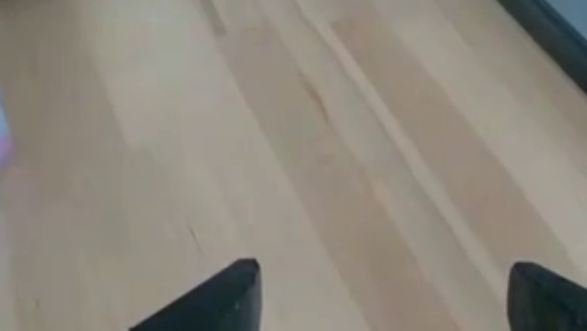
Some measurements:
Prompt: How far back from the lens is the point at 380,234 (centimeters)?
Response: 38.1

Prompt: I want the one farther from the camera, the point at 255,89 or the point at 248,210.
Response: point at 255,89

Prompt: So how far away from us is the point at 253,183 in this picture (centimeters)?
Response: 40.9

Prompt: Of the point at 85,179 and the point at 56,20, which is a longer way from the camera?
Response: point at 56,20

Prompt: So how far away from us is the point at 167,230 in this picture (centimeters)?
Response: 38.9

